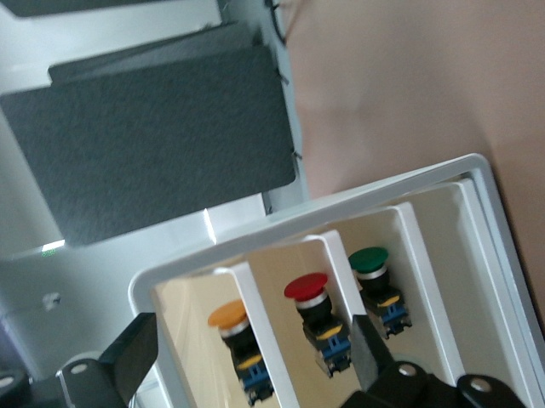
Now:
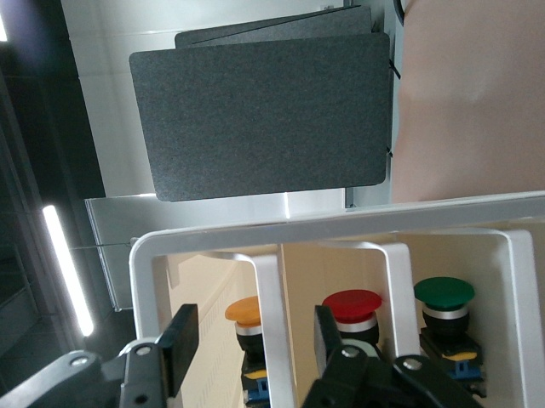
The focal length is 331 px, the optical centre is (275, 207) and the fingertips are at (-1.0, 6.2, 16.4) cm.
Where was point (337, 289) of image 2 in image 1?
[292, 278]
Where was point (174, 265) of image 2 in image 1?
[160, 294]
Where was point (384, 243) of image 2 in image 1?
[321, 233]
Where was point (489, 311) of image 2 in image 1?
[399, 263]
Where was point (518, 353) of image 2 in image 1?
[422, 287]
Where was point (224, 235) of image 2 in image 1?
[203, 256]
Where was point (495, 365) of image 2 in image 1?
[412, 300]
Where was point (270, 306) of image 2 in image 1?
[252, 302]
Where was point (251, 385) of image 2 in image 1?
[245, 374]
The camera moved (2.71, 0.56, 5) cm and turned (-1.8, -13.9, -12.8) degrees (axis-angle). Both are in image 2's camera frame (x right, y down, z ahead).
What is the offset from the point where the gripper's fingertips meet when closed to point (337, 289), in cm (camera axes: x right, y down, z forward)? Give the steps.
In image 1: (292, 278)
Lens distortion: small
With the camera's turn undone = (292, 278) rotated by (1.8, 13.9, 12.8) degrees = (358, 281)
Parallax in x = 358 - 337 = 21 px
Pixels from centre = 358 - 275 = 83 px
Depth = (focal length * move right - pixels from centre * move ahead) / parallax = (331 * 2.71 - 83 * 5) / 21 = (897.01 - 415) / 21 = 482.01 / 21 = 23.0 cm
Right of the camera = (x - centre x) * depth / focal length = (337 - 275) * 23.0 / 331 = 4.3 cm
Down from the camera = (y - centre y) * depth / focal length = (289 - 207) * 23.0 / 331 = 5.7 cm
Offset = (right, down, depth) - fingertips = (4.3, 5.7, 23.0) - (-1.0, 6.2, 16.4) = (5.3, -0.5, 6.6) cm
Would closing now pinch that exact spot? no
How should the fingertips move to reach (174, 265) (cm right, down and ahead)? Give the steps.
In image 1: (160, 294)
Lens distortion: small
With the camera's turn undone = (160, 294) rotated by (1.8, 13.9, 12.8) degrees = (230, 261)
Parallax in x = 230 - 174 = 56 px
Pixels from centre = 230 - 275 = -45 px
Depth = (focal length * move right - pixels from centre * move ahead) / parallax = (331 * 2.71 - (-45) * 5) / 56 = (897.01 - (-225)) / 56 = 1122.01 / 56 = 20.0 cm
Right of the camera = (x - centre x) * depth / focal length = (174 - 275) * 20.0 / 331 = -6.1 cm
Down from the camera = (y - centre y) * depth / focal length = (265 - 207) * 20.0 / 331 = 3.5 cm
Offset = (right, down, depth) - fingertips = (-6.1, 3.5, 20.0) - (-1.0, 6.2, 16.4) = (-5.1, -2.7, 3.6) cm
Would closing now pinch that exact spot? no
